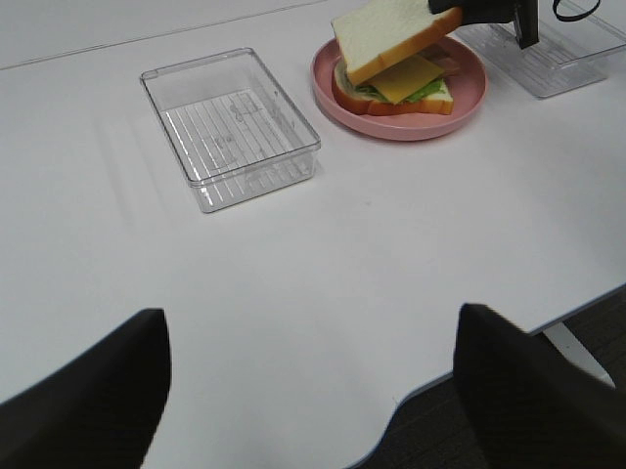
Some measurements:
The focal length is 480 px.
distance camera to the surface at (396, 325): 39 cm
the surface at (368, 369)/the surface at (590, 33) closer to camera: The surface at (368, 369)
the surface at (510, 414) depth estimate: 9 cm
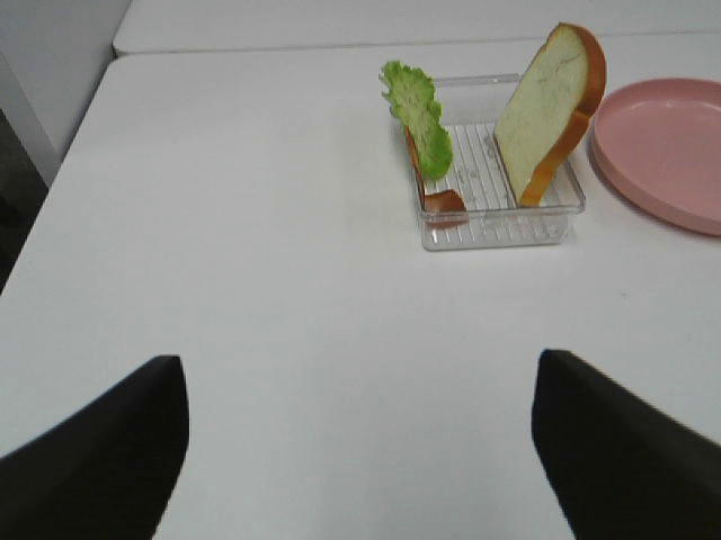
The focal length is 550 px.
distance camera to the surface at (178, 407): 11 cm
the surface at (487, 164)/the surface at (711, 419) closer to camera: The surface at (711, 419)
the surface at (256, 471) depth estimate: 36 cm
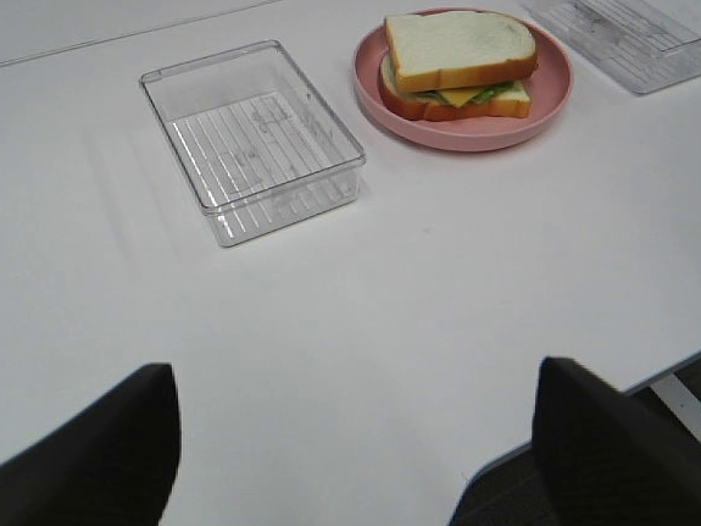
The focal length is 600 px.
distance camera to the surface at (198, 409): 39 cm
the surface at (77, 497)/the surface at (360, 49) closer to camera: The surface at (77, 497)
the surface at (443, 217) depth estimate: 49 cm
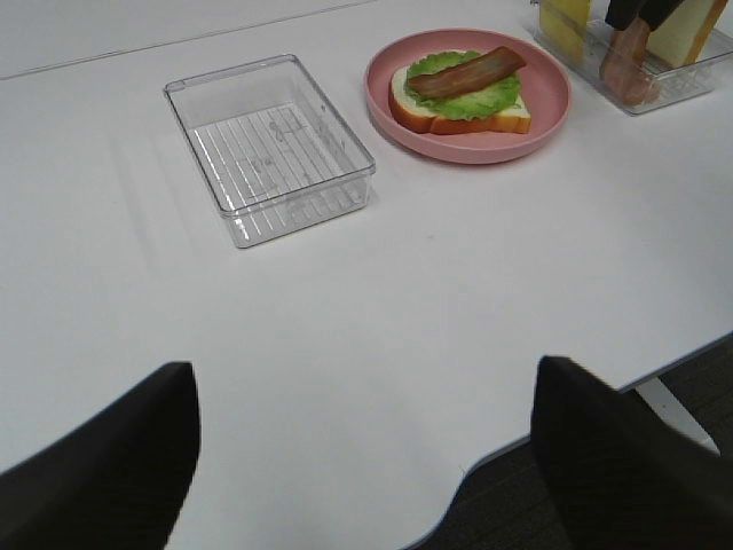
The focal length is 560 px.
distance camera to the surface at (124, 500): 9 cm
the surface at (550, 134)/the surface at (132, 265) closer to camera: The surface at (132, 265)
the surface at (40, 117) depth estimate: 58 cm
